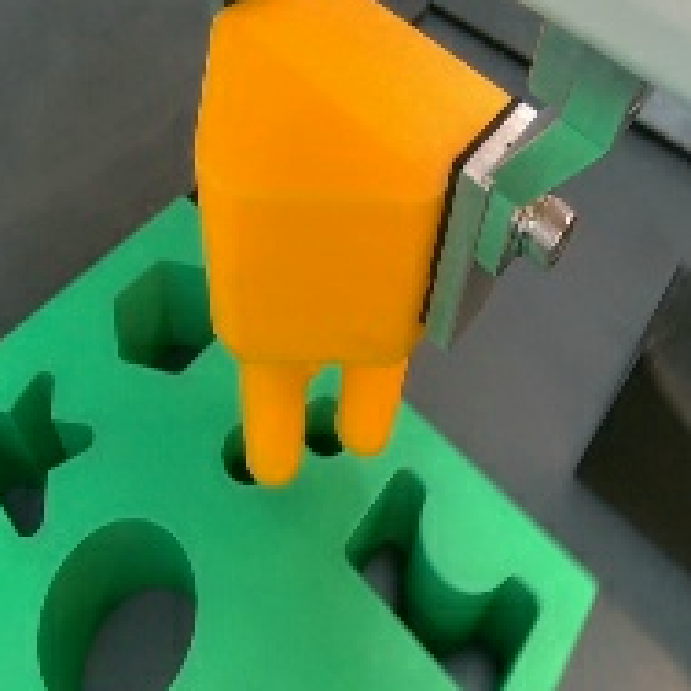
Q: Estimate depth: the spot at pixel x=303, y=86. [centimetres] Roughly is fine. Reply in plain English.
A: The distance between the camera and the spot at pixel x=303, y=86 comes out to 12 cm.
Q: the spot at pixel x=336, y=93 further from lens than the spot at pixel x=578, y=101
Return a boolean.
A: True
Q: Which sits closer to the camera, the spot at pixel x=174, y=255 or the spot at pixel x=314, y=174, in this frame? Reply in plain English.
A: When the spot at pixel x=174, y=255 and the spot at pixel x=314, y=174 are compared by distance to the camera, the closer is the spot at pixel x=314, y=174.
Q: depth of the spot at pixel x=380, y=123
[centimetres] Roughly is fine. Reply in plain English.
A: The estimated depth of the spot at pixel x=380, y=123 from the camera is 11 cm.
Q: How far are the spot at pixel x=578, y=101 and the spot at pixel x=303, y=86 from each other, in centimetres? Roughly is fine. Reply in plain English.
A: The distance from the spot at pixel x=578, y=101 to the spot at pixel x=303, y=86 is 5 cm.
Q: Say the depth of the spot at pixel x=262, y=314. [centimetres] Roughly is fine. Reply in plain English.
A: The z-distance from the camera to the spot at pixel x=262, y=314 is 12 cm.
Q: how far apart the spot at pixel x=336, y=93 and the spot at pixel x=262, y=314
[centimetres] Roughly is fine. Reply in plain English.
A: Measured point to point, the spot at pixel x=336, y=93 and the spot at pixel x=262, y=314 are 4 cm apart.
